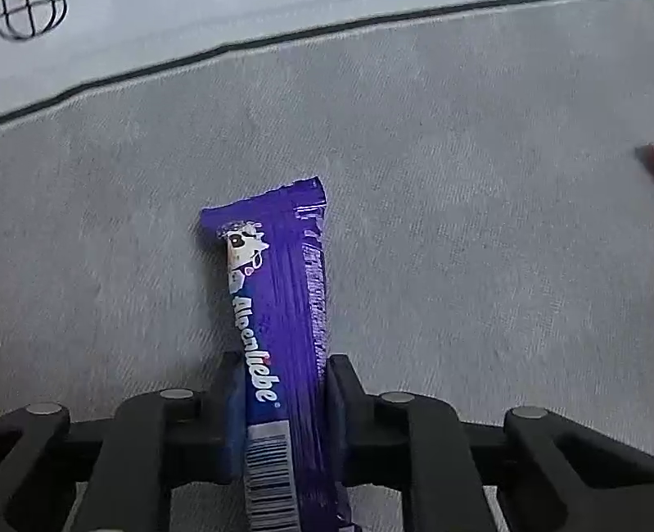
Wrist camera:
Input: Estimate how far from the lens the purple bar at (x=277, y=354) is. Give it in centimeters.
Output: 14 cm
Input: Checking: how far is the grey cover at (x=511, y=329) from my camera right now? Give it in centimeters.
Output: 19 cm
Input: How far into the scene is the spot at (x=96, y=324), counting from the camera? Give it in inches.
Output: 7 in
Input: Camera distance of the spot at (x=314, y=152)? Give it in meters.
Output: 0.21 m
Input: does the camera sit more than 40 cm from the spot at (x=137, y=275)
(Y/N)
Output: N
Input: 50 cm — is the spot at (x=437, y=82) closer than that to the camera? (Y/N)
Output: Y
